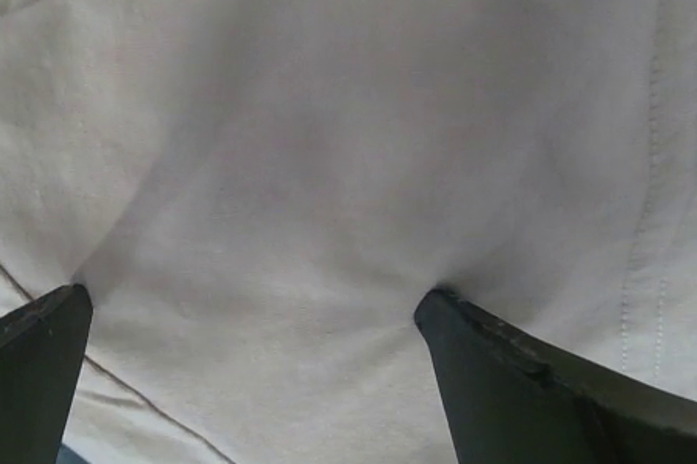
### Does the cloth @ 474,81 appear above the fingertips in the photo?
Yep.

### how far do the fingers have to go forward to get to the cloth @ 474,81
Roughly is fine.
Still 2 cm.

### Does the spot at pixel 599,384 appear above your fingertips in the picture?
Nope.

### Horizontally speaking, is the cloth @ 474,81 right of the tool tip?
Yep.

